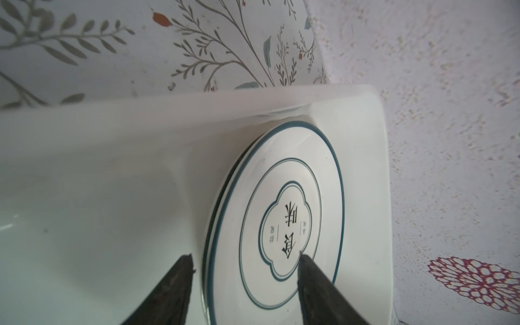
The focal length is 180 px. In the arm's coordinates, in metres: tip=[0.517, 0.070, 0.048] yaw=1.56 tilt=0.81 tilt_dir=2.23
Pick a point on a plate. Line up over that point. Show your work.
Plate: pixel (279, 217)
Going straight down, the gripper lands at: (206, 241)
Offset right in the image ≈ 0.070 m
Offset up in the image ≈ 0.003 m
Image right, in the arm's axes = (cos(yaw), sin(yaw)) = (cos(1.56), sin(1.56)) = (0.011, 1.000)
Image up, in the arm's axes = (-sin(yaw), cos(yaw)) = (-1.000, 0.011)
Move = offset right * image right + offset up * image up = 0.070 * (0.011, 1.000) + 0.003 * (-1.000, 0.011) = (-0.002, 0.070) m
Target = tip + move = (0.517, 0.070) + (-0.002, 0.070) = (0.515, 0.140) m
Distance to move = sqrt((-0.002)^2 + 0.070^2) = 0.070 m
Already lined up (within 0.02 m)? 0.070 >= 0.02, so no
